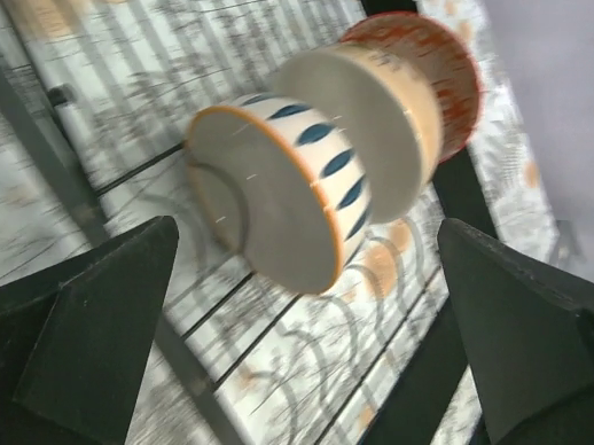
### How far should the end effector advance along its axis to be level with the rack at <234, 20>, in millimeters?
200 mm

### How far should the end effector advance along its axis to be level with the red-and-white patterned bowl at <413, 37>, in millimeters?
179 mm

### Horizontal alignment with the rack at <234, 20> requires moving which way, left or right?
left

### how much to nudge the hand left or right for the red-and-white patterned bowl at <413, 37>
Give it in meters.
0.068 m to the right

